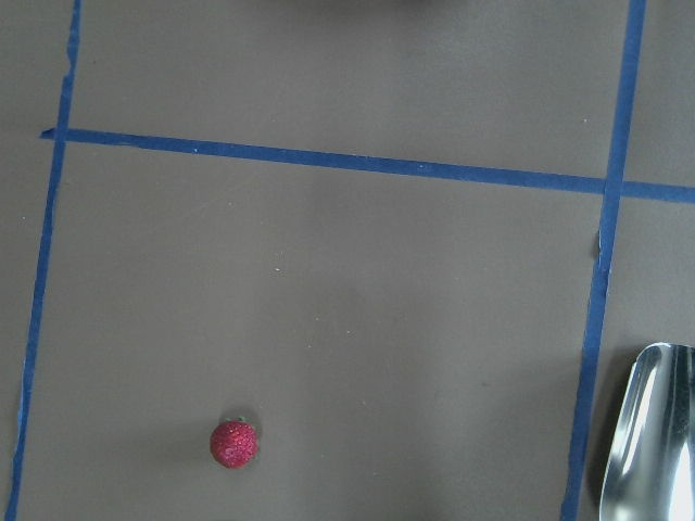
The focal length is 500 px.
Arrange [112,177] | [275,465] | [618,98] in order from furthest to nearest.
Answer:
[112,177], [275,465], [618,98]

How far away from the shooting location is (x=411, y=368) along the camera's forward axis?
1.126 ft

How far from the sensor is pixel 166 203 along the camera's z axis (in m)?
0.374

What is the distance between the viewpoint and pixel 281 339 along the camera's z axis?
0.358 meters

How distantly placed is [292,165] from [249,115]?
50 millimetres

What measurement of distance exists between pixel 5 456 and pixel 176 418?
0.148 meters

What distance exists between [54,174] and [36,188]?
1.9cm

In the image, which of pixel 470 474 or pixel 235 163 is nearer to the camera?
pixel 470 474

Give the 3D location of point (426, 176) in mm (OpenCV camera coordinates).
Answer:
(54, -56, 343)

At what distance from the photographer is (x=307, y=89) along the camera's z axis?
0.358 m

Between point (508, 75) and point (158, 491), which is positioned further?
point (158, 491)

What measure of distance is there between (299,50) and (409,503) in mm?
326

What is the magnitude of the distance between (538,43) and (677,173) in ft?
0.401

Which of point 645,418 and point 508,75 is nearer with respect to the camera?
point 645,418

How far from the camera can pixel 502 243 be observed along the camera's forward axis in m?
0.335

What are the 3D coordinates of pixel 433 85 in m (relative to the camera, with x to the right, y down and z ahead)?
(0.059, -0.119, 0.344)

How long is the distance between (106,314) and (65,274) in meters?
0.047

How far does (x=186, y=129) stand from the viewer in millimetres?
372

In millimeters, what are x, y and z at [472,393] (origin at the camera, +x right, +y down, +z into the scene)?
(84, 91, 336)

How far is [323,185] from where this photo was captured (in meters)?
0.355

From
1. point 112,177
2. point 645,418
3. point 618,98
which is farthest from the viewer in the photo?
point 112,177

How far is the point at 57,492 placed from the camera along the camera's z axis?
38.4 cm

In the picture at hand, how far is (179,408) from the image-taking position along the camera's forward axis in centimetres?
36.9
